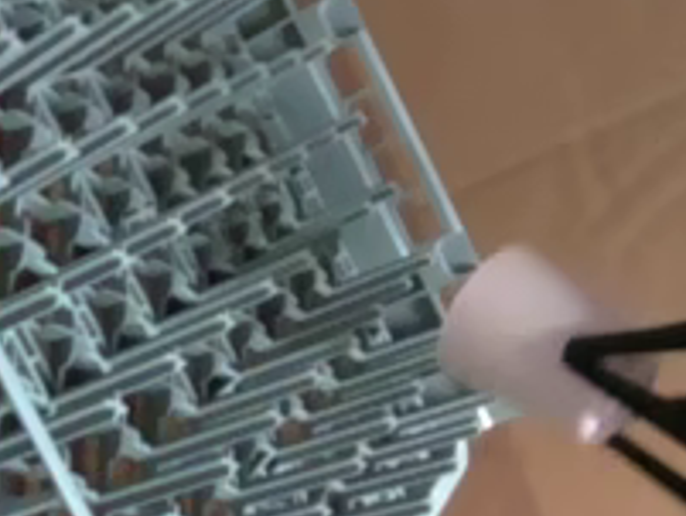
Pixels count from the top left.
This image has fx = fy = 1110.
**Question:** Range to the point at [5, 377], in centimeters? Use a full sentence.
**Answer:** Relative to the camera, the point at [5, 377] sits at a depth of 38.3 centimeters.

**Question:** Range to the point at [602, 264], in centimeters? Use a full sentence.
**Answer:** Relative to the camera, the point at [602, 264] sits at a depth of 98.4 centimeters.

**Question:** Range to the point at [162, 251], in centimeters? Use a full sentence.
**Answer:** Relative to the camera, the point at [162, 251] sits at a depth of 64.7 centimeters.

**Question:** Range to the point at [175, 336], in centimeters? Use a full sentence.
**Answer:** Relative to the camera, the point at [175, 336] sits at a depth of 55.4 centimeters.

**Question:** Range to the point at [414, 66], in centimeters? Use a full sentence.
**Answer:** Relative to the camera, the point at [414, 66] sits at a depth of 100.8 centimeters.

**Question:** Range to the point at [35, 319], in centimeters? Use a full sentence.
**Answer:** Relative to the camera, the point at [35, 319] sits at a depth of 53.1 centimeters.

